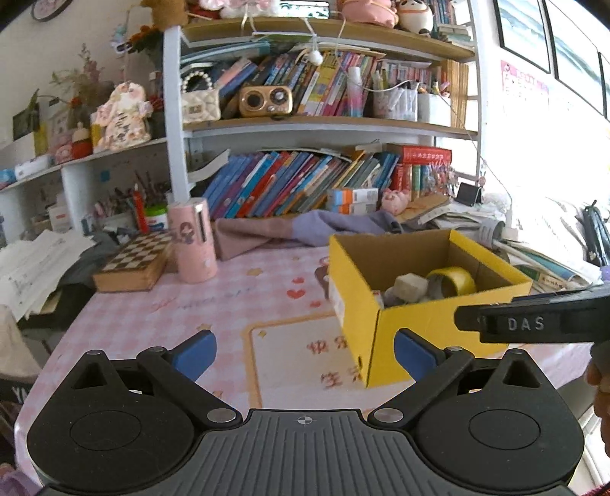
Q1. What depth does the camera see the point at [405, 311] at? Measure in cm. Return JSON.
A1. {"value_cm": 26.8}

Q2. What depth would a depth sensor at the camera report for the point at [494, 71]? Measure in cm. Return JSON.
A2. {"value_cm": 94.4}

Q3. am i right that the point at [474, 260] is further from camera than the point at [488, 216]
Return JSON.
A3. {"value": false}

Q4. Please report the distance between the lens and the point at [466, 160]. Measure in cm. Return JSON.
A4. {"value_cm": 90.8}

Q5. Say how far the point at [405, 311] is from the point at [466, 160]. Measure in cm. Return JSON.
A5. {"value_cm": 92.7}

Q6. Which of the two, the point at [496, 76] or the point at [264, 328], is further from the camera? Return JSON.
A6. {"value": "point at [496, 76]"}

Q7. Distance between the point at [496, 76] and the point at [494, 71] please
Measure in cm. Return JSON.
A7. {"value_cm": 2.9}

